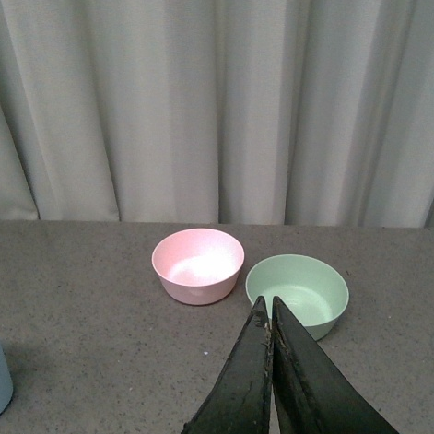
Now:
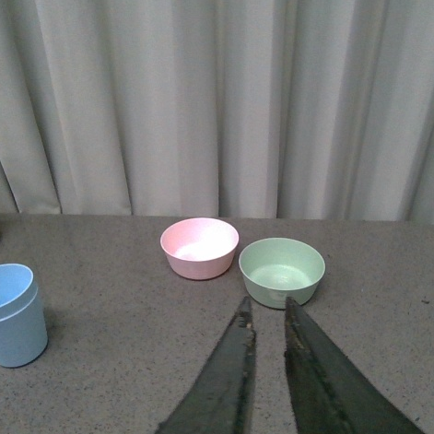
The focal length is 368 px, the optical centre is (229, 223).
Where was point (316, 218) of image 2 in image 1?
[330, 225]
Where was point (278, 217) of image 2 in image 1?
[286, 222]
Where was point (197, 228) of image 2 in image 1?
[195, 243]
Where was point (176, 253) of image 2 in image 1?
[170, 275]
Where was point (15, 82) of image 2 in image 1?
out of view
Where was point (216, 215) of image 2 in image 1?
[215, 221]
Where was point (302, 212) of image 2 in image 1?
[314, 217]
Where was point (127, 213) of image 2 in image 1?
[114, 219]
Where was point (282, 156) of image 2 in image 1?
[292, 154]
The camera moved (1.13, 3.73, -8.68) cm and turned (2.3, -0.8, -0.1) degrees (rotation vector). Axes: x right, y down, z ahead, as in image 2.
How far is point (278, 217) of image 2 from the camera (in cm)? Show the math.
Same point in image 1: (286, 222)
Lens distortion: small
With the camera's turn undone = (286, 222) rotated by (-2.3, 0.8, 0.1) degrees = (291, 237)
Disparity in y = 237 - 217 = 20 px
Pixels from centre = 237 - 223 = 14 px
Depth = (focal length * move down - pixels from centre * move ahead) / disparity = (368 * 3.73 - 14 * (-8.68)) / 20 = (1372.64 - (-121.52)) / 20 = 1494.16 / 20 = 74.7 cm
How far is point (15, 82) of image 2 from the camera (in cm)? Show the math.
Same point in image 1: out of view, so can't triangulate
Depth: about 59.0 cm
